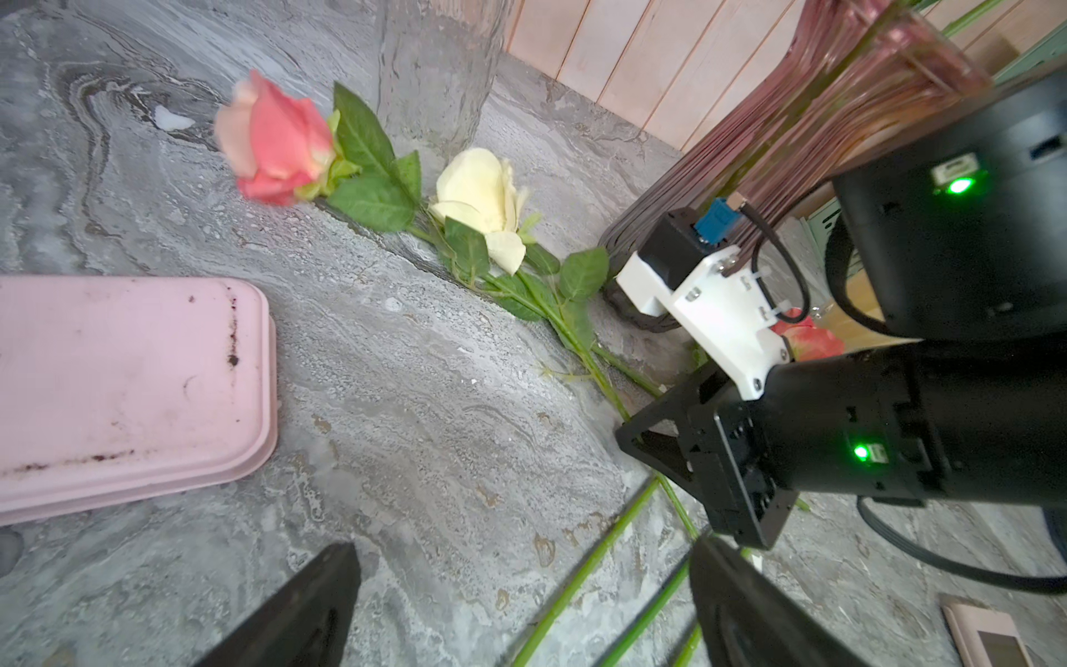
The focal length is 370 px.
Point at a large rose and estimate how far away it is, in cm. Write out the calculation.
Pixel: (272, 133)
Edges: (232, 168), (313, 104)
Apparent span = √((313 - 232)² + (168 - 104)²) = 103 px
True span ≈ 5.5 cm
Distance from the camera = focal length · true span / apparent span = 370 · 5.5 / 103 = 19.8 cm
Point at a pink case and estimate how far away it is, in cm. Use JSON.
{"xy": [139, 394], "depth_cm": 15.0}
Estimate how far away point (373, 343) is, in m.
0.226
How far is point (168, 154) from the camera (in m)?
0.229
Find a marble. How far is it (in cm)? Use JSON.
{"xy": [450, 459], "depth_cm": 21.3}
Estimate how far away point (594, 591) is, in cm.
21.2
